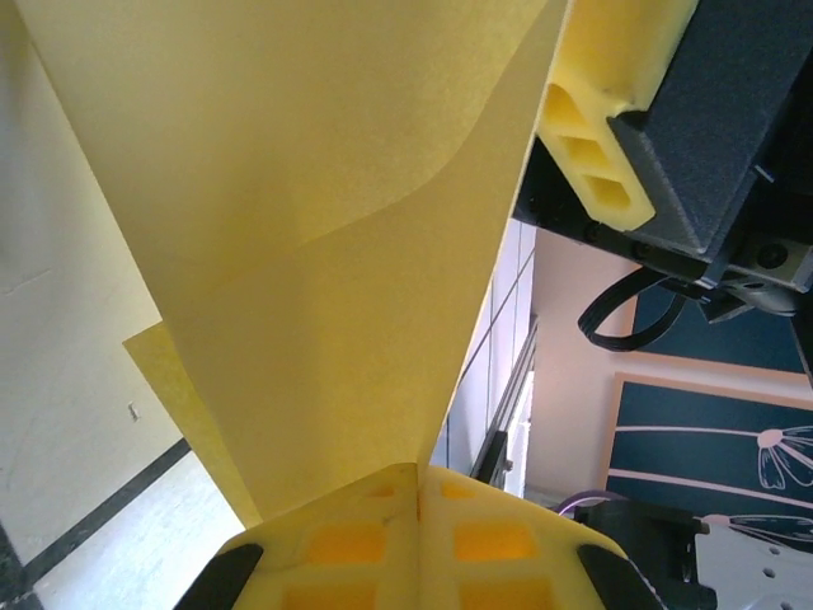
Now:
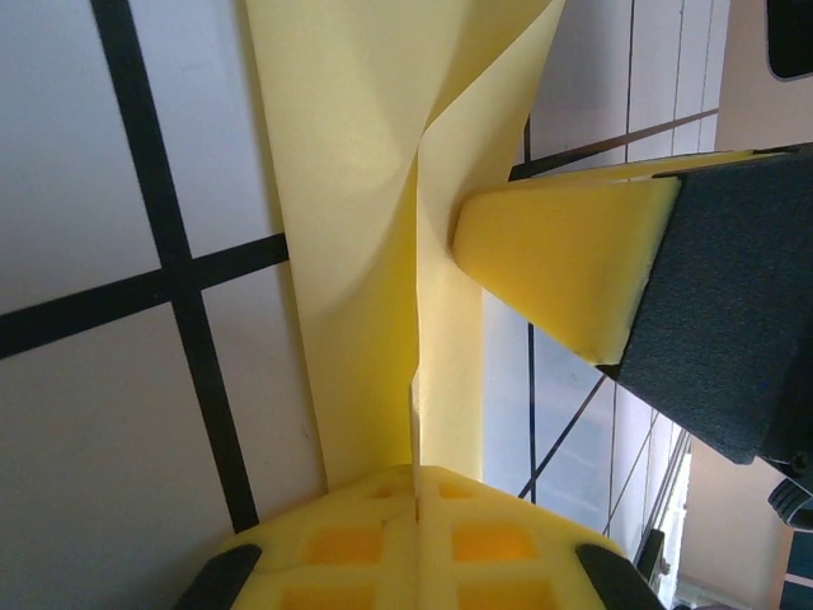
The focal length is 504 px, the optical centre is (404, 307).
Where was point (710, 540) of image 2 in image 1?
[550, 449]
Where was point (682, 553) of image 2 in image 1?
[528, 464]
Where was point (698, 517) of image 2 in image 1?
[539, 429]
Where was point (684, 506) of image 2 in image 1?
[528, 420]
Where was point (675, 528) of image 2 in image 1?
[520, 439]
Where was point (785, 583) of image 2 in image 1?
[607, 476]
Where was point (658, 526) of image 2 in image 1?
[503, 430]
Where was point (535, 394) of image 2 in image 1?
hidden
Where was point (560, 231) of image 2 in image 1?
out of view
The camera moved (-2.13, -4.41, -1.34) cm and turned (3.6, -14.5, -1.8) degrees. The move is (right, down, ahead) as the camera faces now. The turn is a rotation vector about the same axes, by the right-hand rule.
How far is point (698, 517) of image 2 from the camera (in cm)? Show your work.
Match in image 1: (539, 429)
Lens distortion: small
Without the rotation = (539, 429) rotated by (-3.6, 14.5, 1.8) degrees = (688, 486)
Parallax in y = 486 - 517 = -31 px
Pixels from centre = 486 - 307 = 179 px
Depth = (focal length * move down - pixels from centre * move ahead) / parallax = (504 * (-4.41) - 179 * (-1.34)) / (-31) = (-2222.64 - (-239.86)) / (-31) = -1982.78 / (-31) = 64.0 cm
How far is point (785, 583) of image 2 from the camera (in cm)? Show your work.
Match in image 1: (607, 476)
Lens distortion: small
Without the rotation = (607, 476) rotated by (-3.6, 14.5, 1.8) degrees = (777, 551)
Parallax in y = 551 - 583 = -32 px
Pixels from centre = 551 - 307 = 244 px
Depth = (focal length * move down - pixels from centre * move ahead) / parallax = (504 * (-4.41) - 244 * (-1.34)) / (-32) = (-2222.64 - (-326.96)) / (-32) = -1895.68 / (-32) = 59.2 cm
